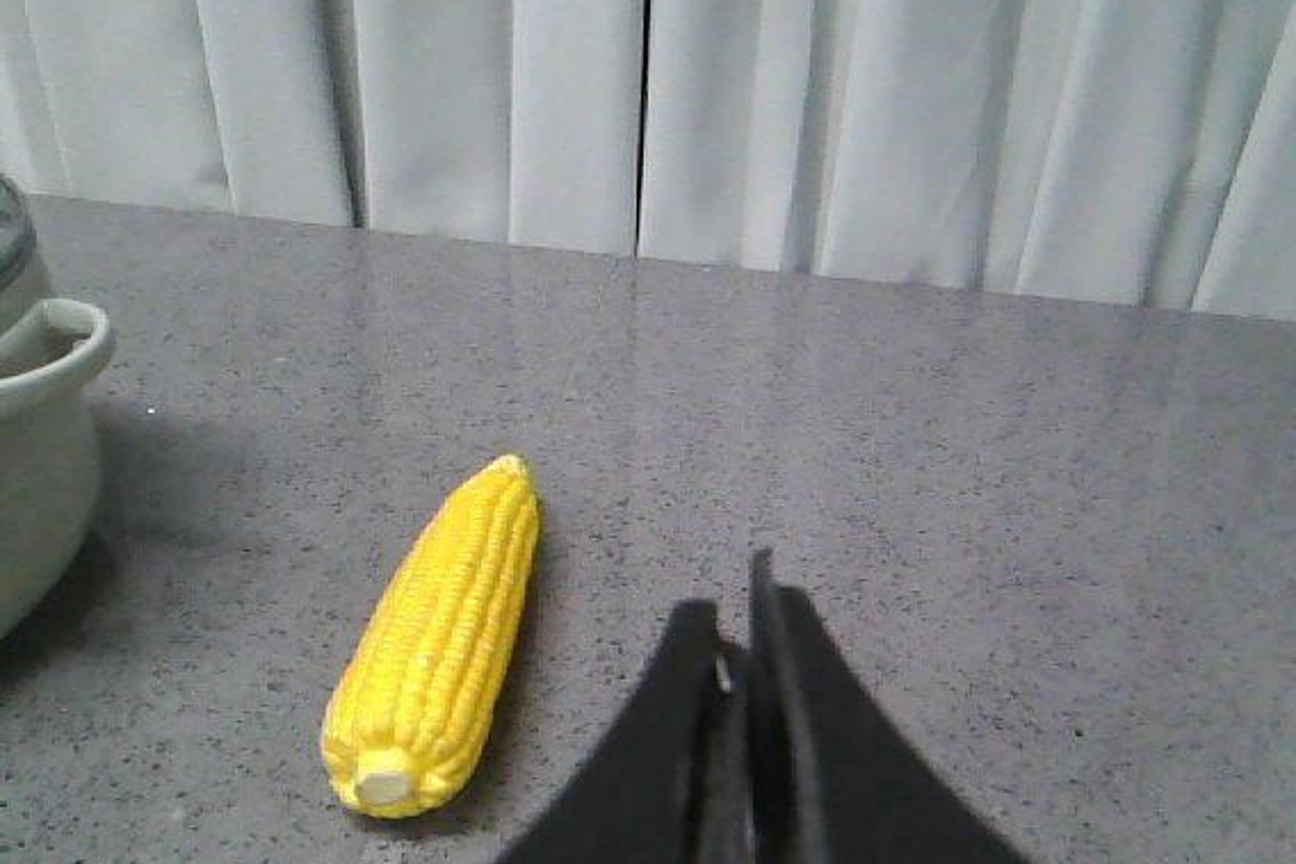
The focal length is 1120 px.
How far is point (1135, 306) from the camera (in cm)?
79.4
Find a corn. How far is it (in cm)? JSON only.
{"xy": [407, 719], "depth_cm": 34.1}
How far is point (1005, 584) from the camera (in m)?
0.496
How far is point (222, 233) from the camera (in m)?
0.760
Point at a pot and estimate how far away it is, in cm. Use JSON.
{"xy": [53, 340], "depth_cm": 38.8}
